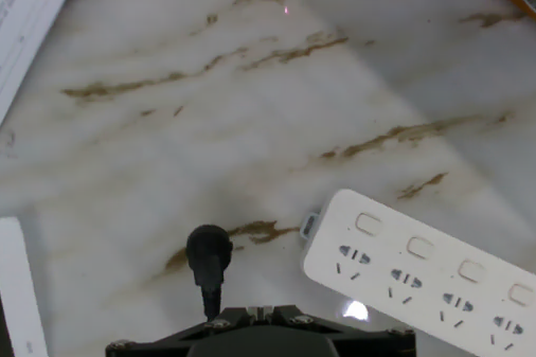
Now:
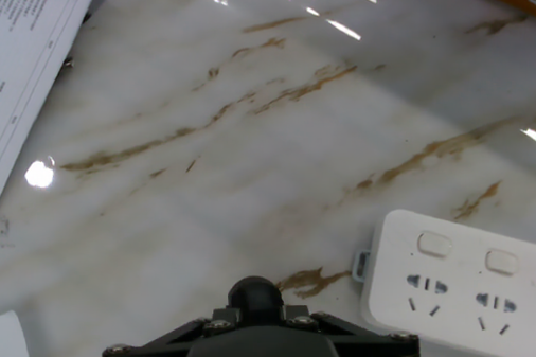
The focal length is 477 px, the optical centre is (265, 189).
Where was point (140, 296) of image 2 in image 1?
[121, 218]
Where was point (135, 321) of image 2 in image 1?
[115, 237]
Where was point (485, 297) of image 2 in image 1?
[399, 272]
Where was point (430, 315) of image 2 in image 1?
[351, 278]
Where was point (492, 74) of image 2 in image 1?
[471, 69]
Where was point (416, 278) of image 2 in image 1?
[347, 248]
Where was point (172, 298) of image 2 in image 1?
[147, 224]
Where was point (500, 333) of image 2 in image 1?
[403, 302]
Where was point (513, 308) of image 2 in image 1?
[419, 285]
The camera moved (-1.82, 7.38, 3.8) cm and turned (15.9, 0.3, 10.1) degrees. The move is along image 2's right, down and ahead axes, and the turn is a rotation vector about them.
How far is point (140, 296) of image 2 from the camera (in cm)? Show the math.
Match in image 1: (121, 218)
Lens distortion: small
Corrected for the turn = (121, 218) rotated by (-15.9, -0.3, -10.1) degrees = (129, 384)
Parallax in y = 384 - 296 = 88 px
Pixels from centre = 384 - 189 = 195 px
Depth = (focal length * move down - pixels from centre * move ahead) / parallax = (477 * 7.38 - 195 * 3.8) / 88 = (3520.26 - 741) / 88 = 2779.26 / 88 = 31.6 cm
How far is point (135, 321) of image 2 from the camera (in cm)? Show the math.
Match in image 1: (115, 237)
Lens distortion: small
Corrected for the turn = (115, 237) rotated by (-15.9, -0.3, -10.1) degrees = (124, 407)
Parallax in y = 407 - 321 = 86 px
Pixels from centre = 407 - 189 = 218 px
Depth = (focal length * move down - pixels from centre * move ahead) / parallax = (477 * 7.38 - 218 * 3.8) / 86 = (3520.26 - 828.4) / 86 = 2691.86 / 86 = 31.3 cm
